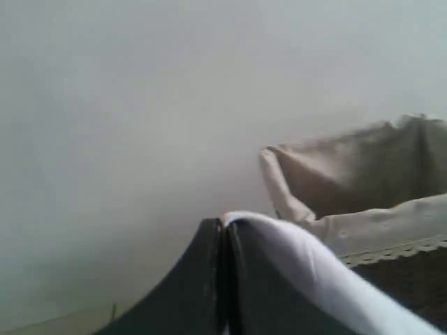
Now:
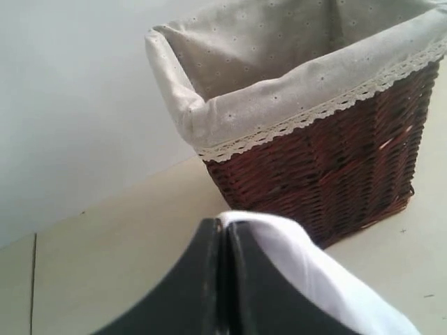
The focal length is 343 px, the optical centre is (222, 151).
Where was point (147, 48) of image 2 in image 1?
[260, 163]
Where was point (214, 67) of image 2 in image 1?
[311, 185]
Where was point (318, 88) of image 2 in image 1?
[424, 224]
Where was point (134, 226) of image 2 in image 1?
hidden
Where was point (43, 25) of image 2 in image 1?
[176, 132]
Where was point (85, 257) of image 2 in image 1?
out of view
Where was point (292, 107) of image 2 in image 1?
[399, 236]
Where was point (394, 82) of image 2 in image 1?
out of view
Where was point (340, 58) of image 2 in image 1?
[445, 202]
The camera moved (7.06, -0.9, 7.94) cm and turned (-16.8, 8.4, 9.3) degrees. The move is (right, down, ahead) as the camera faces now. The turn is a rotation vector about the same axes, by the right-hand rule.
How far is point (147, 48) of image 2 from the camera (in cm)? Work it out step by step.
In image 1: (260, 163)
Lens distortion: small
Without the rotation = (260, 163) rotated by (16.8, -8.4, -9.3) degrees = (203, 58)
Parallax in x = 203 - 147 = 56 px
Pixels from centre = 203 - 222 = -19 px
Depth = (focal length * move right - pixels from centre * move ahead) / parallax = (343 * 7.06 - (-19) * 7.94) / 56 = (2421.58 - (-150.86)) / 56 = 2572.44 / 56 = 45.9 cm
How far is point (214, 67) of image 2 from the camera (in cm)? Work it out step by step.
In image 1: (311, 185)
Lens distortion: small
Without the rotation = (311, 185) rotated by (16.8, -8.4, -9.3) degrees = (256, 73)
Parallax in x = 256 - 214 = 42 px
Pixels from centre = 256 - 222 = 34 px
Depth = (focal length * move right - pixels from centre * move ahead) / parallax = (343 * 7.06 - 34 * 7.94) / 42 = (2421.58 - 269.96) / 42 = 2151.62 / 42 = 51.2 cm
